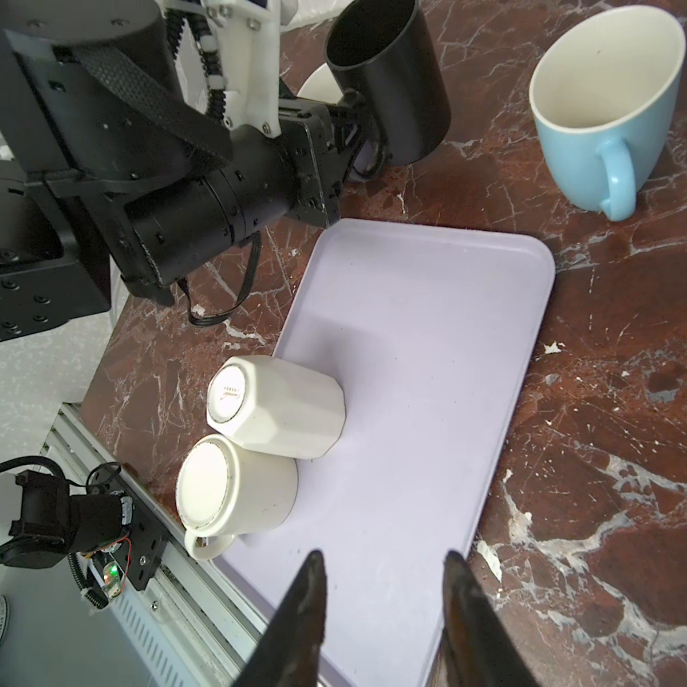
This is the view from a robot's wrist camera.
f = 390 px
How close are the fingertips to the black mug at (395, 100), distance-wise in cm?
Answer: Approx. 31.3 cm
